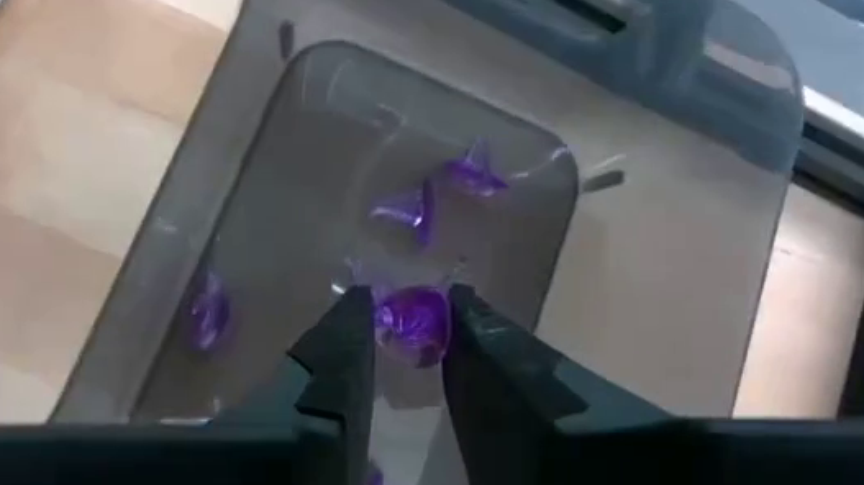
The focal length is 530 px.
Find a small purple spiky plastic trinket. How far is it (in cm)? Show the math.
Location: (466, 171)
Edges: (464, 155), (484, 196)
Apparent span = sqrt((484 - 464)**2 + (196 - 155)**2) = 46 px
Actual span ~ 1.7 cm
Distance = focal length * actual span / apparent span = 530 * 1.7 / 46 = 19.6 cm
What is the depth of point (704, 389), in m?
0.196
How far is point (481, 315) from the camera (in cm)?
9.0
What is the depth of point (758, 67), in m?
0.144
